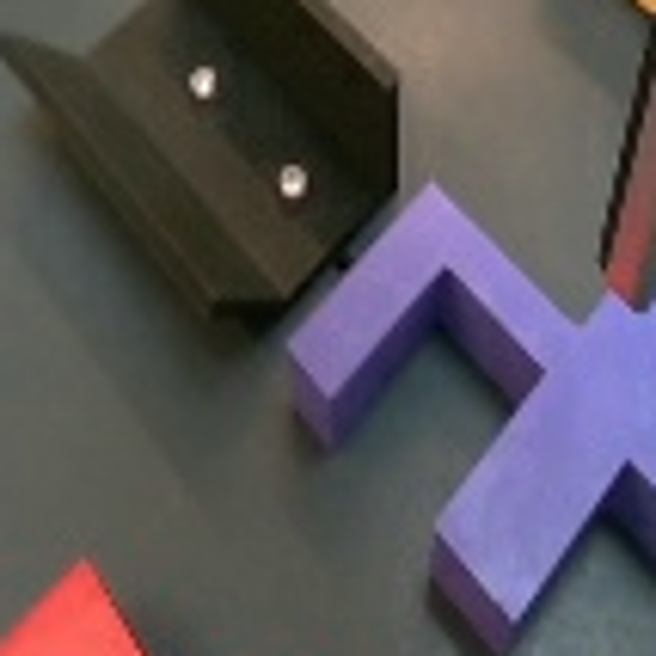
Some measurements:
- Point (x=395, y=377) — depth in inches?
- The camera is 12.9 in from point (x=395, y=377).
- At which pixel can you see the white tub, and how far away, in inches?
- No white tub in view, so I can't say.
